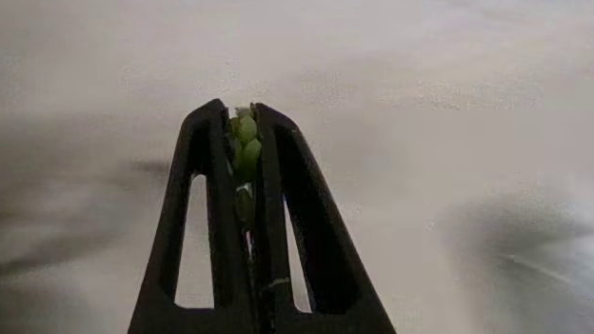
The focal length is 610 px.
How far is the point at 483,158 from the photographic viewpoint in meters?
0.44

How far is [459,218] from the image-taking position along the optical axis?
0.43m

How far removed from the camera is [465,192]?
0.44 metres

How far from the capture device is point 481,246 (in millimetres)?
433

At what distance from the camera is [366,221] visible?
16.78 inches
